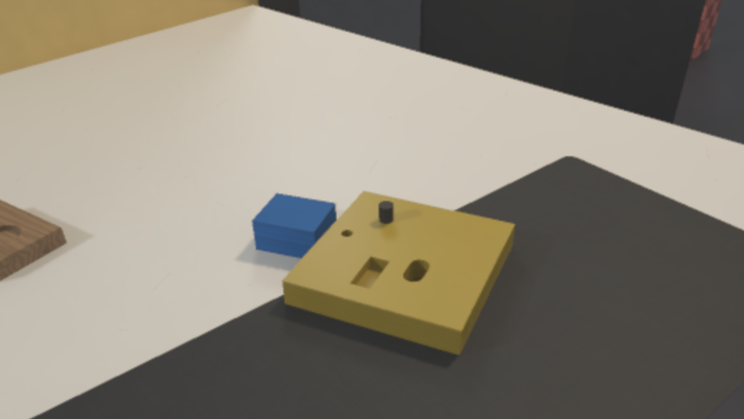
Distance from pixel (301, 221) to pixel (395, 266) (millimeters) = 95
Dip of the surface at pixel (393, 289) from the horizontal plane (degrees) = 0
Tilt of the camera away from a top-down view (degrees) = 58
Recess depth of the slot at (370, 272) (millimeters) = 9
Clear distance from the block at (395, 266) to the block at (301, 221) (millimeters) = 4
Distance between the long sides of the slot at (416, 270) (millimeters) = 16
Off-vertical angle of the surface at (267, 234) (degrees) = 0
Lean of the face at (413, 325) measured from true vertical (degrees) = 1
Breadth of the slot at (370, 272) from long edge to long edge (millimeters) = 17
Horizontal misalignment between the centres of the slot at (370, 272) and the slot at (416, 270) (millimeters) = 35
